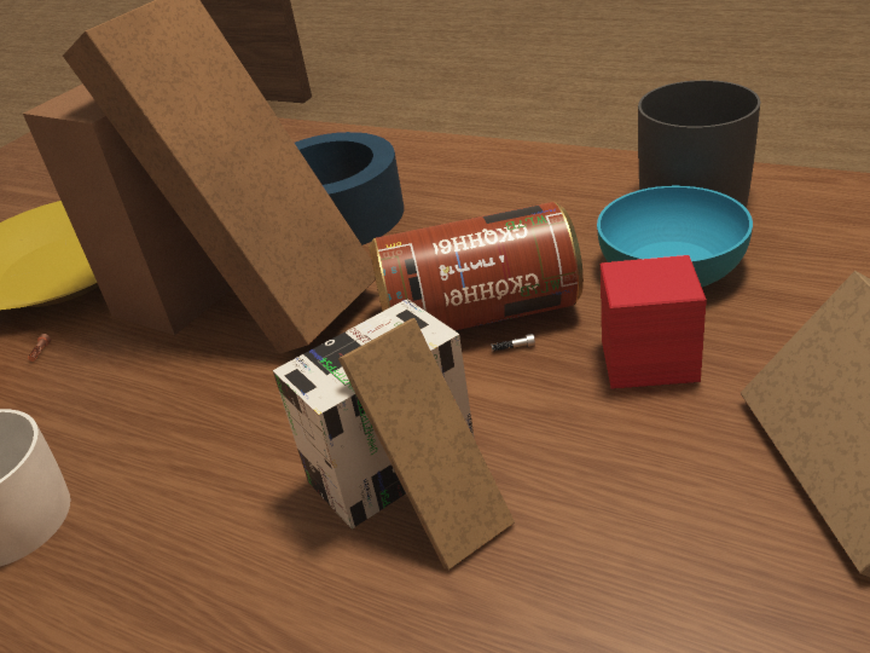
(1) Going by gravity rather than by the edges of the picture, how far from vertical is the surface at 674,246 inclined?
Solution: 87 degrees
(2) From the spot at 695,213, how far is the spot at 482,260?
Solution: 17.5 cm
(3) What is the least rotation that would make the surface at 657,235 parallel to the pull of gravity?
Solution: 50 degrees
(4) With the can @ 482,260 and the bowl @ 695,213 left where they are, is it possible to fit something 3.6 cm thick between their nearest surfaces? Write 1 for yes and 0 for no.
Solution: 0
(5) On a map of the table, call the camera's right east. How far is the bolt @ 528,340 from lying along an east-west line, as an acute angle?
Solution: 8 degrees
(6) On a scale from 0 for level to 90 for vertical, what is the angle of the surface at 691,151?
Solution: 90 degrees
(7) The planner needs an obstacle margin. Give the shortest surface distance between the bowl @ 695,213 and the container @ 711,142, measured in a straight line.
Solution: 0.5 cm
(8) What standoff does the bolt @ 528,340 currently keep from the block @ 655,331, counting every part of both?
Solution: 3.9 cm
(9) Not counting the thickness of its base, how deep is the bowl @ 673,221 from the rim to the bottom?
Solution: 3.3 cm
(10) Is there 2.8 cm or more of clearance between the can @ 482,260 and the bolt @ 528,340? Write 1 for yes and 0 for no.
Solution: 0
